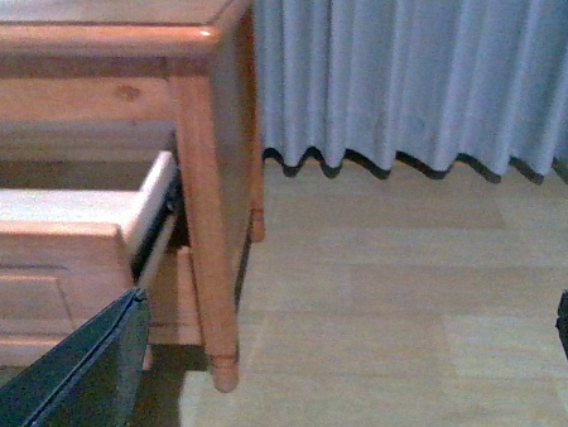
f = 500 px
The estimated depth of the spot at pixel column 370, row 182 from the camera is 1218 millimeters.
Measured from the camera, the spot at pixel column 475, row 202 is 1122 millimeters away.
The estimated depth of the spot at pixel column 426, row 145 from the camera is 1184 millimeters.
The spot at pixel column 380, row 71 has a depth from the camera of 1083 millimeters.
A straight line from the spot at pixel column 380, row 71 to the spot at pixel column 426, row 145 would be 222 millimeters long.
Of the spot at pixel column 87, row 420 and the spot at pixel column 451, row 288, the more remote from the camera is the spot at pixel column 451, row 288.
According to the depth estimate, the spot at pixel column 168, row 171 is 526 millimeters from the camera.
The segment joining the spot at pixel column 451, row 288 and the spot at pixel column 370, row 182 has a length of 403 millimeters.
